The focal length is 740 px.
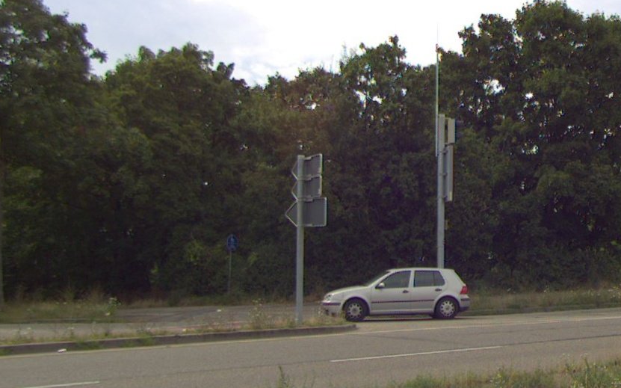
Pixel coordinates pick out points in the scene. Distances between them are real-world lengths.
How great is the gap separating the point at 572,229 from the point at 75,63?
19.9 meters

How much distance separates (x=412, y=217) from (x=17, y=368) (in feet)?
66.2

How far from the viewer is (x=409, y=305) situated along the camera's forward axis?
1963 cm

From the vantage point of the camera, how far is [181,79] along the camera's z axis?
114 ft

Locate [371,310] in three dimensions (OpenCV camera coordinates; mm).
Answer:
(1635, 2998, 19599)

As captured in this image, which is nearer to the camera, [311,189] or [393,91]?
[311,189]

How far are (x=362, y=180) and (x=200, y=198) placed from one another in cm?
837

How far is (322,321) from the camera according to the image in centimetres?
1471

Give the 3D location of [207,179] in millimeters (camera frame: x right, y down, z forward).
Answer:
(-4871, -642, 37573)

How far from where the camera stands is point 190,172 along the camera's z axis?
112ft

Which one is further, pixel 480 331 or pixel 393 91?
pixel 393 91

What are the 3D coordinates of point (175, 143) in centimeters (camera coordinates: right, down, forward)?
(-579, -208, 3455)

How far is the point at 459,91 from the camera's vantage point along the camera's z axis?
113ft

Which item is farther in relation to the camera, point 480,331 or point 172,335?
point 172,335

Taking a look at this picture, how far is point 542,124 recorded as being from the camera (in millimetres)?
34651

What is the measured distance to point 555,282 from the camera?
28.1 m

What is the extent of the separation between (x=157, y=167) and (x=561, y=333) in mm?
23187

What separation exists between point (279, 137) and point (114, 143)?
6.46 meters

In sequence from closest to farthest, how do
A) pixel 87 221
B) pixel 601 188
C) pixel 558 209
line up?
pixel 601 188 → pixel 558 209 → pixel 87 221

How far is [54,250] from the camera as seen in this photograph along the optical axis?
4104cm

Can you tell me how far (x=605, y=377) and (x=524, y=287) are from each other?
59.8 feet

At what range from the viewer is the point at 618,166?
3460cm

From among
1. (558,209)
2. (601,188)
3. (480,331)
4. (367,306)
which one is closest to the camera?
(480,331)
